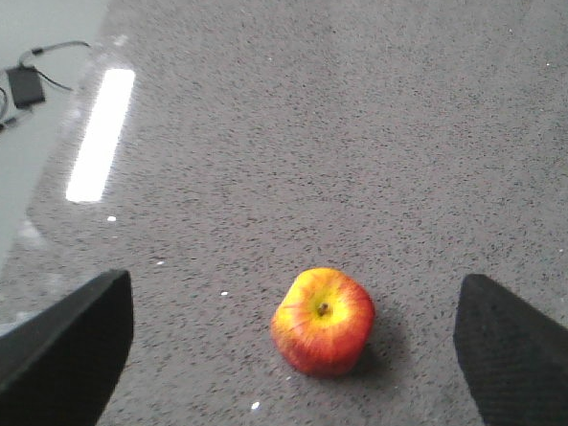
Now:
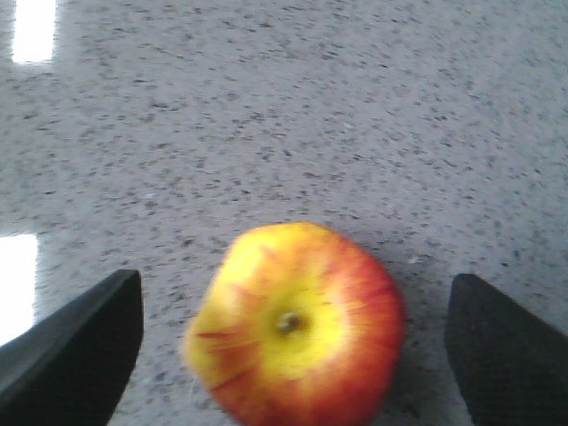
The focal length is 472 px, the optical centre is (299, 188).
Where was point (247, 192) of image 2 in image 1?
[297, 267]
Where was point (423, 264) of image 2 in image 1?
[391, 313]
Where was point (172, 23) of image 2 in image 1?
[262, 179]
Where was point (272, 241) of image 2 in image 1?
[316, 272]
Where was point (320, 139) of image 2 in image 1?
[338, 243]
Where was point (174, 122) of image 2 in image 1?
[260, 229]
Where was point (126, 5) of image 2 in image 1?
[238, 169]
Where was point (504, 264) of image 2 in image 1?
[435, 317]
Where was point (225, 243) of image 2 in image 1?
[284, 292]
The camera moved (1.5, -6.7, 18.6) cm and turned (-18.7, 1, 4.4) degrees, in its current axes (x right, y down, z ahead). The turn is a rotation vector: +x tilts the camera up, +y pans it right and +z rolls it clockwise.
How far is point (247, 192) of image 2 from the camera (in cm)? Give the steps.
Match in image 1: (297, 267)
Lens distortion: small
Without the rotation = (297, 267) rotated by (18.7, -1, -4.4) degrees = (289, 112)
Disparity in y = 112 − 192 = -80 px
Pixels from centre = 112 − 188 = -76 px
Depth = (focal length × move down − pixels from centre × move ahead) ÷ disparity = (472 × (-6.7) − (-76) × 18.6) ÷ (-80) = (-3162.4 − (-1413.6)) ÷ (-80) = -1748.8 ÷ (-80) = 21.9 cm
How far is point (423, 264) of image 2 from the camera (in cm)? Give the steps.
Match in image 1: (391, 313)
Lens distortion: small
Without the rotation = (391, 313) rotated by (18.7, -1, -4.4) degrees = (383, 149)
Disparity in y = 149 − 264 = -115 px
Pixels from centre = 149 − 188 = -39 px
Depth = (focal length × move down − pixels from centre × move ahead) ÷ disparity = (472 × (-6.7) − (-39) × 18.6) ÷ (-115) = (-3162.4 − (-725.4)) ÷ (-115) = -2437 ÷ (-115) = 21.2 cm
